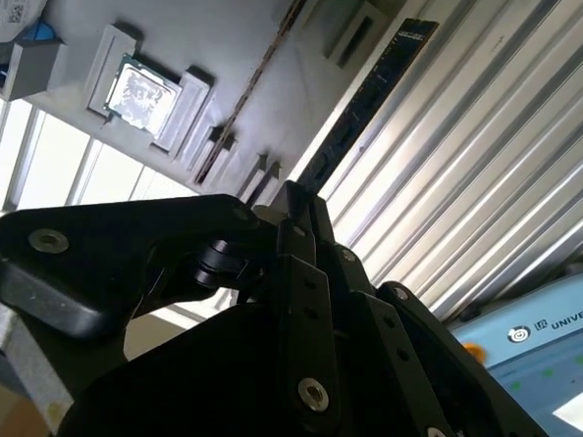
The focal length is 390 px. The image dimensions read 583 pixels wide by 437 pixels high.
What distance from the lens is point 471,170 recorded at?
277mm

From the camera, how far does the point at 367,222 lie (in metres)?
0.296

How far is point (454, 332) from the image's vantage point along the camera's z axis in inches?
12.44

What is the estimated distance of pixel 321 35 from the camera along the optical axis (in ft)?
0.746

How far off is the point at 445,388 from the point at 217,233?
67 millimetres

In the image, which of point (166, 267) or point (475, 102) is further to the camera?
point (475, 102)

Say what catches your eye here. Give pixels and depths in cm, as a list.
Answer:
- ram (365, 102): 14.5 cm

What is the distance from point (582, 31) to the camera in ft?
0.770

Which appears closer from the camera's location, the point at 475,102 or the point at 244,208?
the point at 244,208

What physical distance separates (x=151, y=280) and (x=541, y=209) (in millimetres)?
301

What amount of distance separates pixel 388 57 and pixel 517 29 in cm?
14.3

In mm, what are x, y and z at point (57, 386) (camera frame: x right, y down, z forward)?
(-37, 26, 60)

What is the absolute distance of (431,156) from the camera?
0.271 m

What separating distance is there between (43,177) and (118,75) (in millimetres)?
107

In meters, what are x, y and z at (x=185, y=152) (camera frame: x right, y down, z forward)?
(-0.071, -0.044, 0.256)

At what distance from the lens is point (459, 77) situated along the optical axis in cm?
24.7

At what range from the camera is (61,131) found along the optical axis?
0.854 ft

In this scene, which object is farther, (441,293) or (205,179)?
(441,293)
